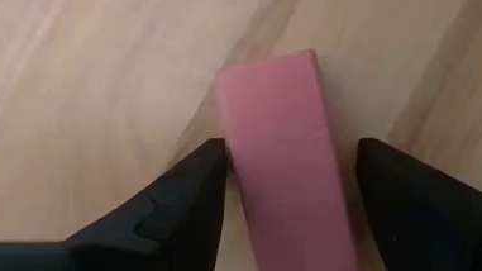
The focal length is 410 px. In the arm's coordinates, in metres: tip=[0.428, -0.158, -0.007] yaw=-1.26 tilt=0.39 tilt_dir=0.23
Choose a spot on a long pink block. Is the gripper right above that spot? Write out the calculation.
Long pink block: pixel (270, 95)
Going straight down, the gripper lands at: (287, 159)
Offset right in the image ≈ -0.006 m
Offset up in the image ≈ 0.017 m
Image right, in the arm's axes = (cos(yaw), sin(yaw)) = (cos(-1.26), sin(-1.26)) = (0.306, -0.952)
Image up, in the arm's axes = (-sin(yaw), cos(yaw)) = (0.952, 0.306)
Move = offset right × image right + offset up × image up = -0.006 × (0.306, -0.952) + 0.017 × (0.952, 0.306) = (0.014, 0.011) m
Goal = tip + move = (0.428, -0.158) + (0.014, 0.011) = (0.442, -0.147) m
Length of the move = √(0.014² + 0.011²) = 0.018 m
Lined up (within 0.02 m)? 0.018 < 0.02, so yes
